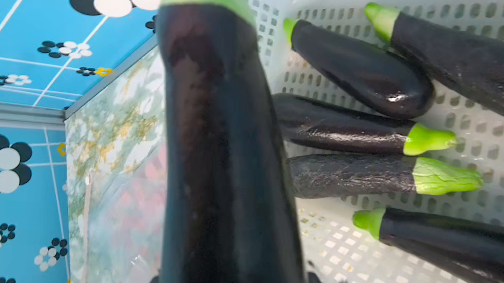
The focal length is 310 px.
[request] Give an estimate of the overall length of the dark purple eggplant near x=390, y=85. In centimeters, please.
[reply] around 13.2 centimetres
[request] the depth at the dark purple eggplant near x=390, y=85? In centimeters, please.
[reply] Approximately 23.4 centimetres.
